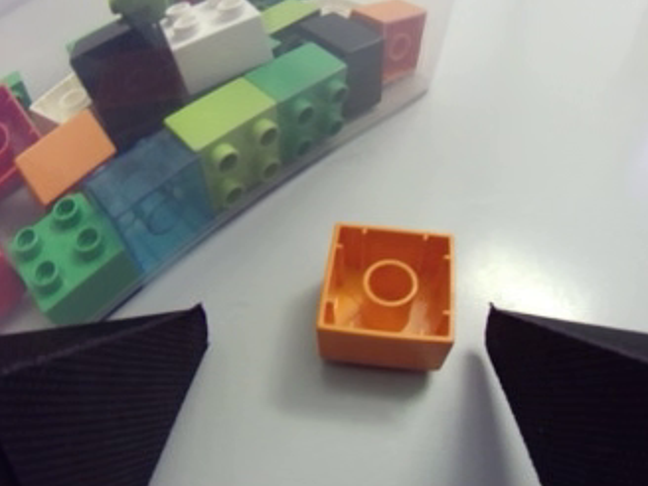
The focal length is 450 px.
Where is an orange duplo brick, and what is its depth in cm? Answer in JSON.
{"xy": [388, 305], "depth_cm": 10.2}
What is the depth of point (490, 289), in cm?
13.0
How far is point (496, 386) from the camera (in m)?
0.109
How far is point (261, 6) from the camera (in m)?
0.100
